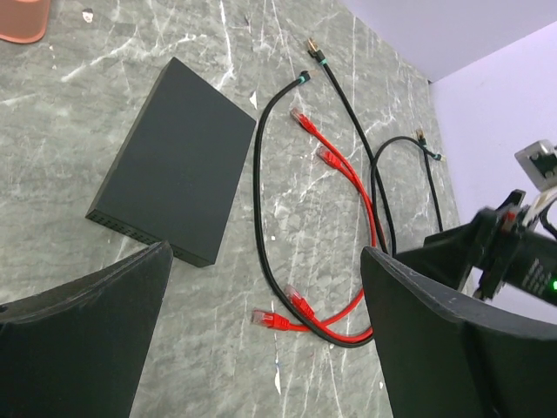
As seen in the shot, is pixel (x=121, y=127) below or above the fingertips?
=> above
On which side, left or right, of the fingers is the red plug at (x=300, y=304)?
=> right
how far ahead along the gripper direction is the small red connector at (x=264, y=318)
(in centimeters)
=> 4.7 centimetres
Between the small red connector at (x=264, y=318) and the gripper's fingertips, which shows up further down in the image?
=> the small red connector at (x=264, y=318)
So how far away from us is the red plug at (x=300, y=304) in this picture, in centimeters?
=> 35.5 centimetres
